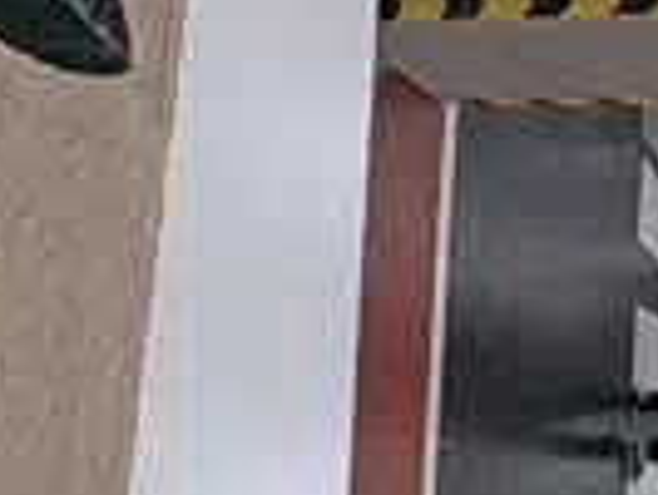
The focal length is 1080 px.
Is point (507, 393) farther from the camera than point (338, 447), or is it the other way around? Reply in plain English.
Point (507, 393) is further away.
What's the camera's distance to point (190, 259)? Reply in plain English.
Depth: 19.1 inches.
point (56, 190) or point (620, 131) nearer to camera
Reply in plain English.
It's point (56, 190).
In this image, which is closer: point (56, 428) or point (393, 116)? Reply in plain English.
Point (56, 428).
